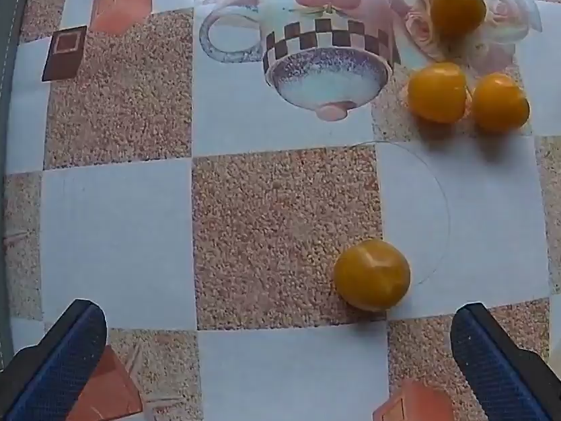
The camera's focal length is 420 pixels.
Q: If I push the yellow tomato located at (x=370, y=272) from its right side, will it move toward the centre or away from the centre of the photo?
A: toward the centre
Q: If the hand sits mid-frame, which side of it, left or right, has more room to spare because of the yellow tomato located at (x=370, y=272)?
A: left
